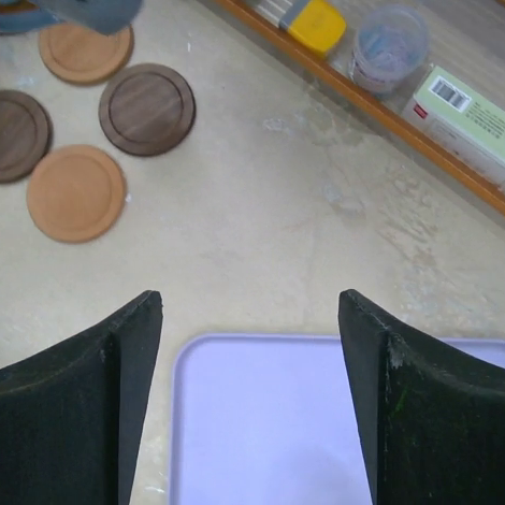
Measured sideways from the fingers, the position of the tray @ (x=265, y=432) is 12 mm right.
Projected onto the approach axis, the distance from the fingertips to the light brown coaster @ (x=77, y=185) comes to 206 mm.
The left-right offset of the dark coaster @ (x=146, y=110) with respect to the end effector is 97 mm left.
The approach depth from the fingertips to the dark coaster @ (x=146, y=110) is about 266 mm.
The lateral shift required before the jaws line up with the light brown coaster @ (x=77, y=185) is 158 mm left.
